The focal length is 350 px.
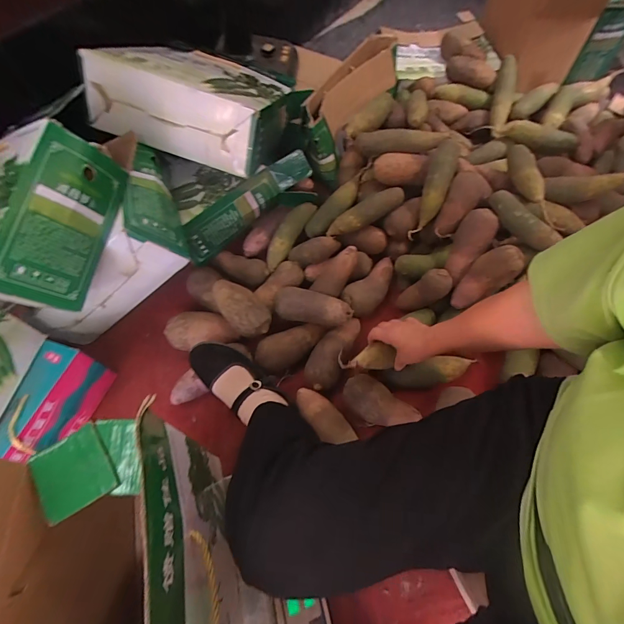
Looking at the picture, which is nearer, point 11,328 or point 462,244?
point 11,328

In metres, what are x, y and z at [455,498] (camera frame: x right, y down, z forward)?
(0.130, 0.168, 0.314)

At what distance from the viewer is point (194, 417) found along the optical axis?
731 mm

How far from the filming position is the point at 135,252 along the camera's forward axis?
0.636m

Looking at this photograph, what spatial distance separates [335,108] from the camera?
0.941 metres

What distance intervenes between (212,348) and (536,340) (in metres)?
0.522

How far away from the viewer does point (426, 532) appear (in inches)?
11.99

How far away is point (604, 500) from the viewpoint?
8.41 inches

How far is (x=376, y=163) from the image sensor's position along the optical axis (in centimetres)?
81.5

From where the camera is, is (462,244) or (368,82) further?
(368,82)

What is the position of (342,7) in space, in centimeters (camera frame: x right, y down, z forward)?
(12.5, -123.9, 141.9)

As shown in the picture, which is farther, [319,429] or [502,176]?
[502,176]

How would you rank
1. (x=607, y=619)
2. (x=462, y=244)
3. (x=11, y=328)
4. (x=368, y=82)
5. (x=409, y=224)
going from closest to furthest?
(x=607, y=619) < (x=11, y=328) < (x=462, y=244) < (x=409, y=224) < (x=368, y=82)

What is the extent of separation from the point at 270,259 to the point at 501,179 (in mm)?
588

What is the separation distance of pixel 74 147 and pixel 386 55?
2.717ft

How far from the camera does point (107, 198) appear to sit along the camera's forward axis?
1.947ft

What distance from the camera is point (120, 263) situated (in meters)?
0.640

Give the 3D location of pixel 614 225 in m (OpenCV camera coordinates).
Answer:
(0.242, -0.069, 0.279)

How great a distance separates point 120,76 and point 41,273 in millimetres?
411

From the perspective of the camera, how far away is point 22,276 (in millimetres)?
505

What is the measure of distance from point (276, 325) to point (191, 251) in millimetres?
267

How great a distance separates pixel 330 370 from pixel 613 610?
20.24 inches

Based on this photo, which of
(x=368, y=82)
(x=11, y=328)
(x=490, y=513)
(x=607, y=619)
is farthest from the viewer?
(x=368, y=82)
